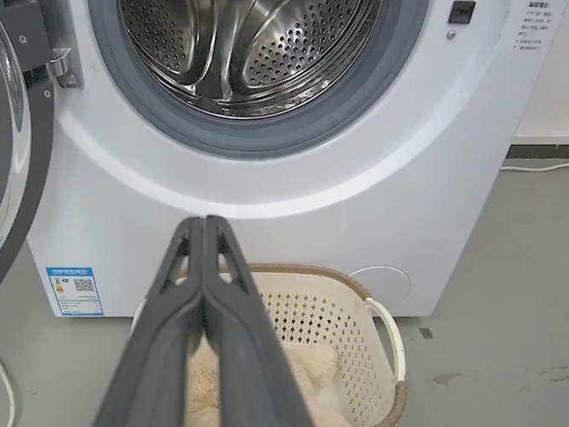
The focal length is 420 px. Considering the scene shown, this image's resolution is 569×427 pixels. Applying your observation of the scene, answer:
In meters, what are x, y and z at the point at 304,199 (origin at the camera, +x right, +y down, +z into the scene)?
(0.024, -0.018, 0.552)

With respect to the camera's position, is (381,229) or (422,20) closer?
(422,20)

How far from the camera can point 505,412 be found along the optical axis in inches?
24.97

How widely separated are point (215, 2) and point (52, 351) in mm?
653

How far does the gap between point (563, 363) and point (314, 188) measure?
1.628 feet

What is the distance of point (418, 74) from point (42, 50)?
1.272 ft

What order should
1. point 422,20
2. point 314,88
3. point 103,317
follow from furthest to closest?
point 103,317
point 314,88
point 422,20

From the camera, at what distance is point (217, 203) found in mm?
539

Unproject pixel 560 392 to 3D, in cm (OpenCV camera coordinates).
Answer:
(39.8, 26.0, 66.8)

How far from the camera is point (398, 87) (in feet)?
1.593

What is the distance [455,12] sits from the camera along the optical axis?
442 mm

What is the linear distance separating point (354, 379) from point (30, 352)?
19.09 inches

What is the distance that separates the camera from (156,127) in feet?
1.565

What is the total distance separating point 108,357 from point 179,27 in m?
0.582

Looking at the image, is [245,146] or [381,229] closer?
[245,146]

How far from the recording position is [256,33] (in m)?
0.774

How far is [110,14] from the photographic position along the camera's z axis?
392 millimetres

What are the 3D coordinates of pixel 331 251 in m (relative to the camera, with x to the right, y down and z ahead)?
(0.062, 0.053, 0.599)

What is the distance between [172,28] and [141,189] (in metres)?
0.387

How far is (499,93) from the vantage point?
1.579ft

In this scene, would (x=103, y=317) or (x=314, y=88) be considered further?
(x=103, y=317)

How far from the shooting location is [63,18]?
383 mm

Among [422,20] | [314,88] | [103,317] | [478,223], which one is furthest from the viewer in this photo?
[478,223]
